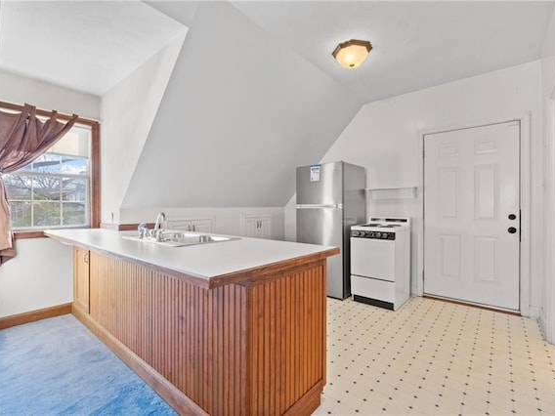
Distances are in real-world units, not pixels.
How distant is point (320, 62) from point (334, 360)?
2.70 metres

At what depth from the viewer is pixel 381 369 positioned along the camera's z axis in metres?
1.98

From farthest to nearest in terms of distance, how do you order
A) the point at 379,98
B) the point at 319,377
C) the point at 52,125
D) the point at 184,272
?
the point at 379,98
the point at 52,125
the point at 319,377
the point at 184,272

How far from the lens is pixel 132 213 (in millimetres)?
3126

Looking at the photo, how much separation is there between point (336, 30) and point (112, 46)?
1.80m

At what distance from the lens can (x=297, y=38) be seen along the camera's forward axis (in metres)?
2.45

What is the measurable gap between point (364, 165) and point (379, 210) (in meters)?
0.65

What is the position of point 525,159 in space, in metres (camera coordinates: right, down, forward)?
(2.48, -0.48, 2.86)

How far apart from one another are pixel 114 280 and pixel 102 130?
1.94 m

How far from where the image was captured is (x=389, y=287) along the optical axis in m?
3.11

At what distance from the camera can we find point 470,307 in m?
3.15

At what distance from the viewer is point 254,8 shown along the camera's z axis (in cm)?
206

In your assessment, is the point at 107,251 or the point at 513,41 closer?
the point at 107,251

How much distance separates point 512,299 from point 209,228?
11.6 ft

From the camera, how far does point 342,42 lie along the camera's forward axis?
2.49 m

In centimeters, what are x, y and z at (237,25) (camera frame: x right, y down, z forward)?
(-30, -140, 220)

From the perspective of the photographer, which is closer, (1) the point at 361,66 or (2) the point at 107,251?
(2) the point at 107,251

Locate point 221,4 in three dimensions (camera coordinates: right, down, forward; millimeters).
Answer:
(-393, -1422, 2000)

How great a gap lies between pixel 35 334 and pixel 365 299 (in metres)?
3.26

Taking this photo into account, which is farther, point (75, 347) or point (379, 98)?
point (379, 98)

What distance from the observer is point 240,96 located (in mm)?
2782

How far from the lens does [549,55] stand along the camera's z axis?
2.32 meters

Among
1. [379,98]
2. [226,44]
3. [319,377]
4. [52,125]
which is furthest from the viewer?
[379,98]
